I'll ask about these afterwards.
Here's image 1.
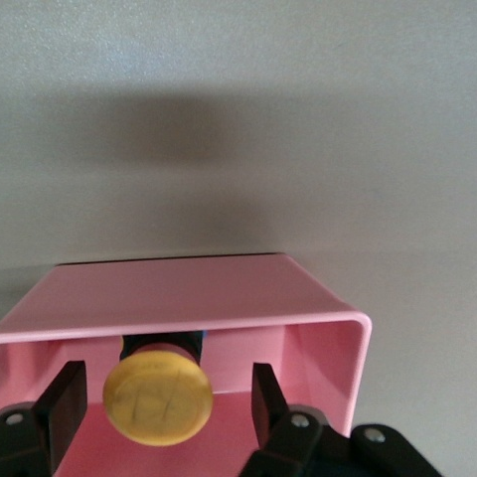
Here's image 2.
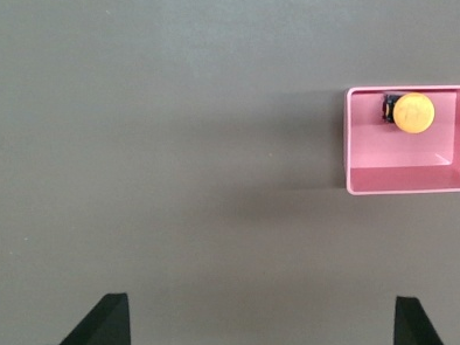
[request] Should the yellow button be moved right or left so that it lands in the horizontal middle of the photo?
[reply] Left.
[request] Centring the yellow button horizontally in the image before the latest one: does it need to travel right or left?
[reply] Right.
